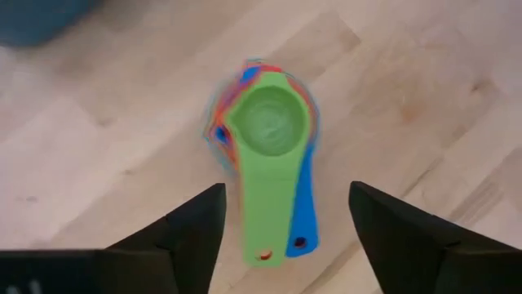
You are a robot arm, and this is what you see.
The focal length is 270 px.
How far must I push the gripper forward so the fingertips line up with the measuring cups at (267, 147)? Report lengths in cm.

7.6 cm in the pointing direction.

